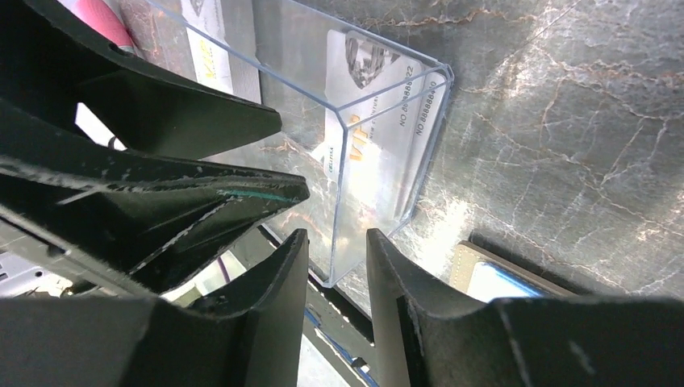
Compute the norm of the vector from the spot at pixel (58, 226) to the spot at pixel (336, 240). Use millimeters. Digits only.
182

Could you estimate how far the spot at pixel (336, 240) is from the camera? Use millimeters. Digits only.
265

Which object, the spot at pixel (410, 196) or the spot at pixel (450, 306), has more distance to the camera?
spot at pixel (410, 196)

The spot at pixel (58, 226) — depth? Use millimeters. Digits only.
105

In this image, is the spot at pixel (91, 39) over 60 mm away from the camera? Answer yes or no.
yes

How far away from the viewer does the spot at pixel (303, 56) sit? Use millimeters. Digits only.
199

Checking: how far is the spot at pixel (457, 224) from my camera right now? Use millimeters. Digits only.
171

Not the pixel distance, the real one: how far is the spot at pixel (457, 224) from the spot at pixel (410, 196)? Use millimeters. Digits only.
29

